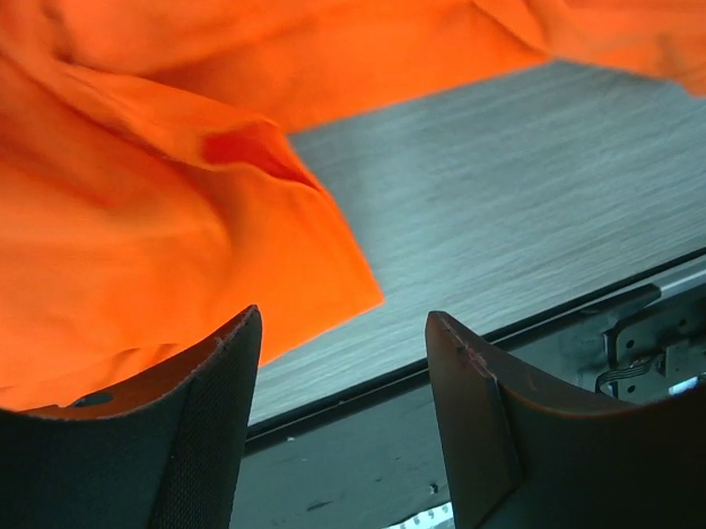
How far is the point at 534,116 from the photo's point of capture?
227 millimetres

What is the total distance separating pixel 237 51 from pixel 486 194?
140 millimetres

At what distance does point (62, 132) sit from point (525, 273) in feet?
0.785

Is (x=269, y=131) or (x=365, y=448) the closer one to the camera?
(x=269, y=131)

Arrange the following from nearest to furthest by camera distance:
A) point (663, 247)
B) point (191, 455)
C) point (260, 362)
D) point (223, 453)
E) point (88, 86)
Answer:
1. point (191, 455)
2. point (223, 453)
3. point (88, 86)
4. point (260, 362)
5. point (663, 247)

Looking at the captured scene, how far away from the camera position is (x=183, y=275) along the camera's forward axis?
0.663ft

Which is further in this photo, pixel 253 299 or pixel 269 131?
pixel 253 299

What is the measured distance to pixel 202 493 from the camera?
0.090 metres

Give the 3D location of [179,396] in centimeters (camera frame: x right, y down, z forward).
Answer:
(-3.1, 2.4, 8.0)

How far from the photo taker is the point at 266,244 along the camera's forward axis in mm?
211

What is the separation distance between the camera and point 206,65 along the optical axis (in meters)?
0.180

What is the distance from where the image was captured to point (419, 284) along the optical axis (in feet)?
0.815

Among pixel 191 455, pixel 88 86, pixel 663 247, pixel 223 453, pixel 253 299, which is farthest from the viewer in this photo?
pixel 663 247

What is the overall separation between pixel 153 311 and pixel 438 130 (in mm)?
162

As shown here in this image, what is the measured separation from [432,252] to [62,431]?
0.211m

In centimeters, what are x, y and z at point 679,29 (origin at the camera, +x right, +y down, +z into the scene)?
(14.7, -10.6, 19.7)

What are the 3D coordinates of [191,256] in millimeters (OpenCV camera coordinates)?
(-72, -4, 200)

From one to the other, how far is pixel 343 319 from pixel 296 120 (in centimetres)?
10.7

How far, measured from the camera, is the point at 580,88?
227mm

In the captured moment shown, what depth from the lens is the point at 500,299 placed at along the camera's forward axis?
265mm

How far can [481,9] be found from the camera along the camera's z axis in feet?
0.648

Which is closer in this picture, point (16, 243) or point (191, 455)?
point (191, 455)

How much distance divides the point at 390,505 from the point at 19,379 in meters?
0.236
